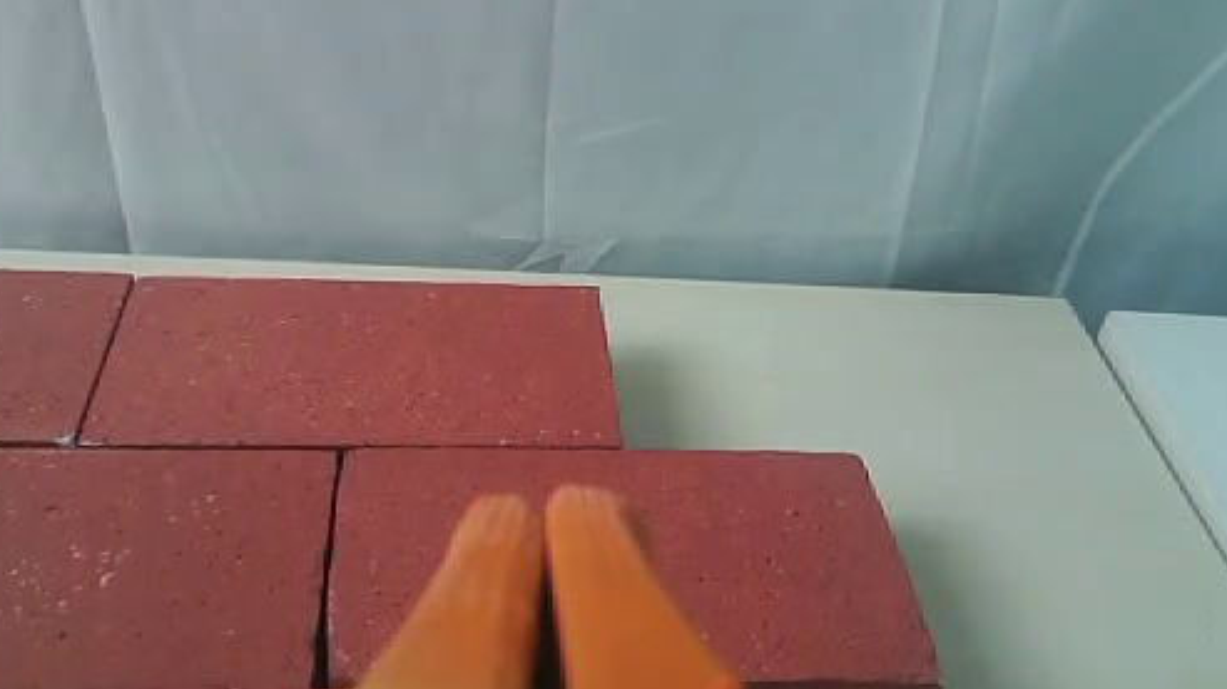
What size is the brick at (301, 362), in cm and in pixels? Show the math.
Physical size ≈ 23.5 cm
Endpoints: (111, 360), (609, 367)
Size in the image = √((609 - 111)² + (367 - 360)²) = 498 px
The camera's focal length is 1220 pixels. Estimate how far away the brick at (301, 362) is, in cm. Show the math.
Depth = focal length · physical size / size in the image = 1220 · 23.5 / 498 = 57.6 cm
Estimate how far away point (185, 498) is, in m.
0.513
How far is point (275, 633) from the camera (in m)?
0.465
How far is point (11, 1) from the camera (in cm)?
65.5
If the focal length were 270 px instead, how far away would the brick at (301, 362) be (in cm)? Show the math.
Depth = focal length · physical size / size in the image = 270 · 23.5 / 498 = 12.7 cm
